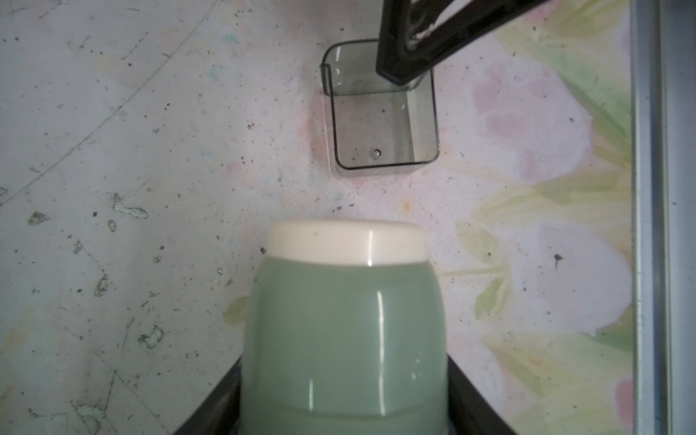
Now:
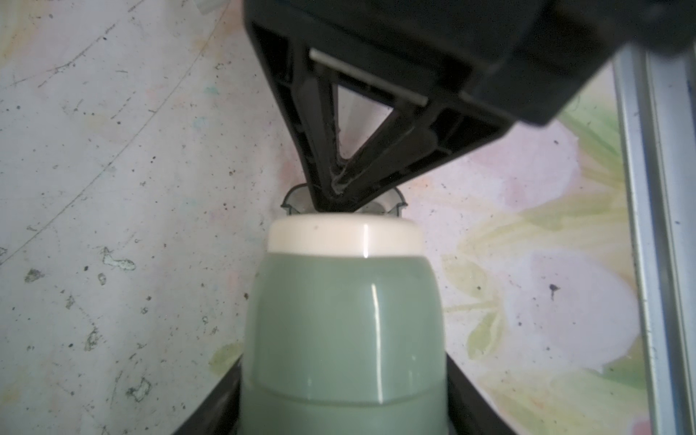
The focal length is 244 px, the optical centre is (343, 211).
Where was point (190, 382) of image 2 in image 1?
[204, 331]
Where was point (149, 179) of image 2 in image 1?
[163, 127]
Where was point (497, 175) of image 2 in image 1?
[514, 147]
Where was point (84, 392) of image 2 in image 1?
[94, 337]
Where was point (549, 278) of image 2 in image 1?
[554, 249]
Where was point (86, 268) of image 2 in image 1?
[95, 213]
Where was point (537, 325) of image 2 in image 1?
[540, 291]
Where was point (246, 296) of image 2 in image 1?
[262, 250]
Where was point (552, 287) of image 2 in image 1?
[557, 257]
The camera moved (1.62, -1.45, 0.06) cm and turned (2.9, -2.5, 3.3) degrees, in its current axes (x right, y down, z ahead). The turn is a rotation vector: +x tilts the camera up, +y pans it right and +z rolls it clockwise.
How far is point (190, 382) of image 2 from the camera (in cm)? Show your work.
Match in image 1: (204, 331)
Lens distortion: small, but non-square pixels can throw off triangulation
Estimated depth ~ 13.0 cm
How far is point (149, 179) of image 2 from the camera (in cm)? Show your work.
Match in image 1: (163, 127)
Lens distortion: small
With the camera's turn undone = (163, 127) rotated by (-2.9, 2.5, -3.3) degrees = (177, 153)
Parallax in x = 177 - 149 = 28 px
Pixels from centre = 177 - 343 = -166 px
Depth = (focal length * move right - pixels from centre * move ahead) / parallax = (244 * 1.62 - (-166) * 0.06) / 28 = (395.28 - (-9.96)) / 28 = 405.24 / 28 = 14.5 cm
